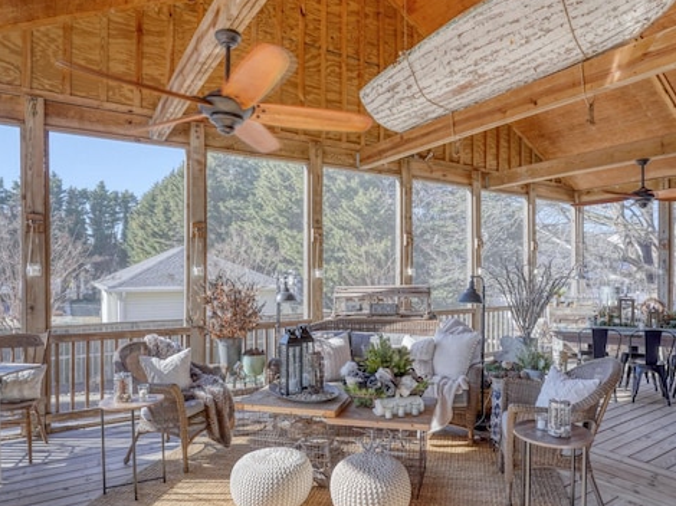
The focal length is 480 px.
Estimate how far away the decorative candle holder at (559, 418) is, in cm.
250.8
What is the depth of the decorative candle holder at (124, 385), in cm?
322.3
